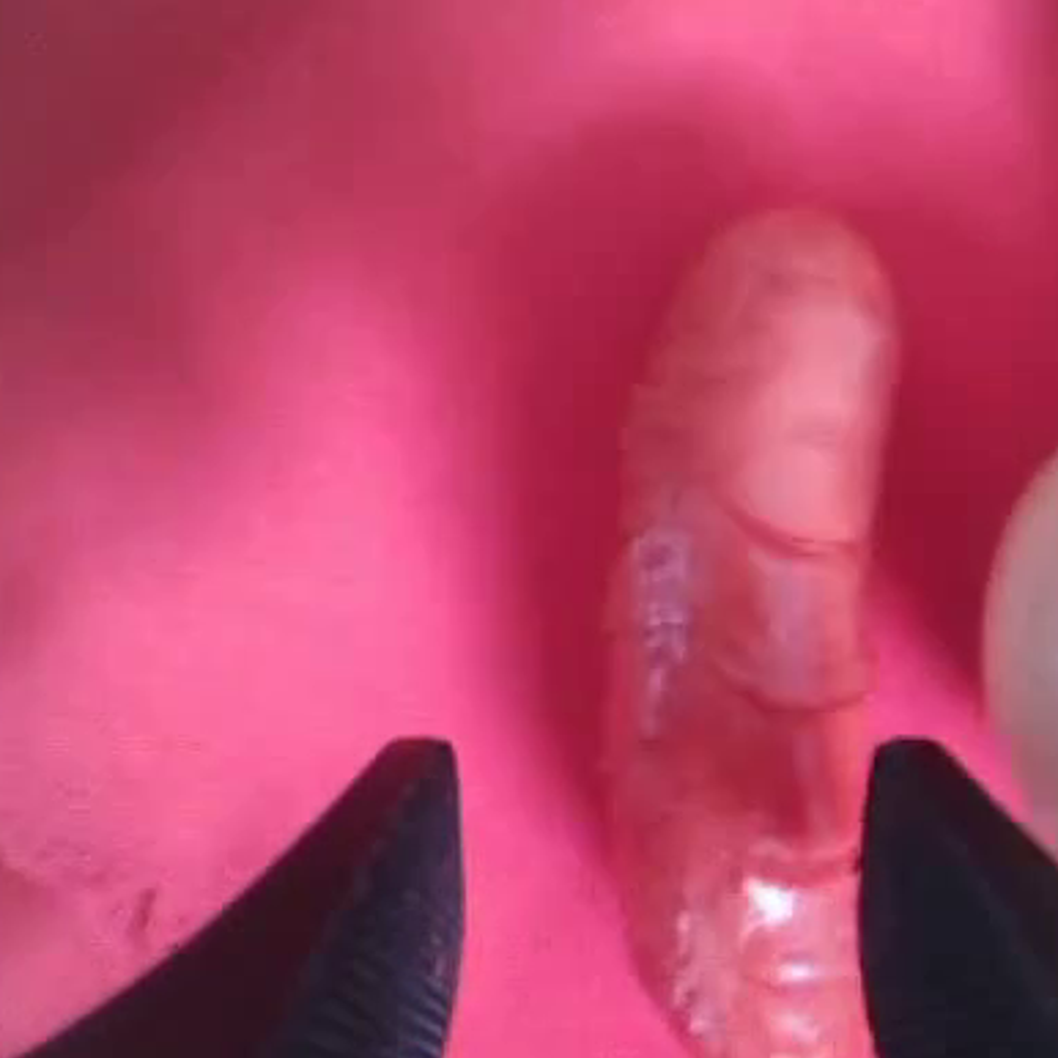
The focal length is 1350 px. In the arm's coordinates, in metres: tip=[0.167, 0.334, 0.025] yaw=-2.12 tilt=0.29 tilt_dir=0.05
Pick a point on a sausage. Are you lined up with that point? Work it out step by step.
Sausage: at (746, 544)
Where the gripper would land: (696, 774)
Offset right in the image ≈ 0.004 m
Offset up in the image ≈ 0.024 m
Image right, in the arm's axes = (cos(yaw), sin(yaw)) = (cos(-2.12), sin(-2.12)) = (-0.522, -0.853)
Image up, in the arm's axes = (-sin(yaw), cos(yaw)) = (0.853, -0.522)
Move = offset right × image right + offset up × image up = 0.004 × (-0.522, -0.853) + 0.024 × (0.853, -0.522) = (0.018, -0.016) m
Goal = tip + move = (0.167, 0.334) + (0.018, -0.016) = (0.185, 0.318) m
Length of the move = √(0.018² + (-0.016)²) = 0.024 m
Lined up (within 0.02 m)? 0.024 ≥ 0.02, so no
